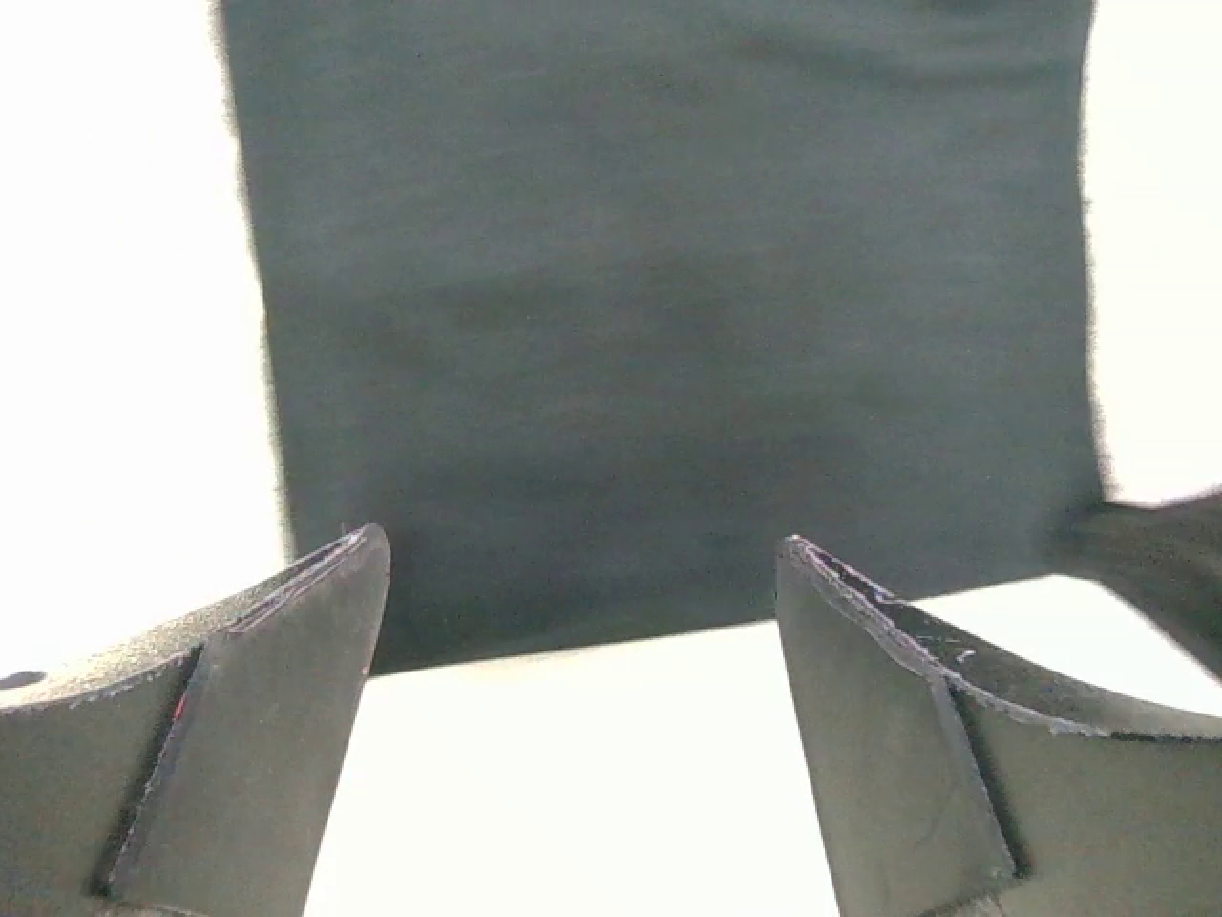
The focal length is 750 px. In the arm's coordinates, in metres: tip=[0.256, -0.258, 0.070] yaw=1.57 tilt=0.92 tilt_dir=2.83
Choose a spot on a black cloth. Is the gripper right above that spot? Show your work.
Black cloth: at (652, 287)
Going straight down, the gripper lands at: (507, 522)
Offset right in the picture ≈ 0.041 m
Offset up in the picture ≈ 0.067 m
Picture right, in the arm's axes = (cos(yaw), sin(yaw)) = (cos(1.57), sin(1.57)) = (0.001, 1.000)
Picture up, in the arm's axes = (-sin(yaw), cos(yaw)) = (-1.000, 0.001)
Move = offset right · picture right + offset up · picture up = 0.041 · (0.001, 1.000) + 0.067 · (-1.000, 0.001) = (-0.067, 0.041) m
Goal = tip + move = (0.256, -0.258) + (-0.067, 0.041) = (0.189, -0.217) m
Length of the move = √((-0.067)² + 0.041²) = 0.079 m
Lined up (within 0.02 m)? 0.079 ≥ 0.02, so no
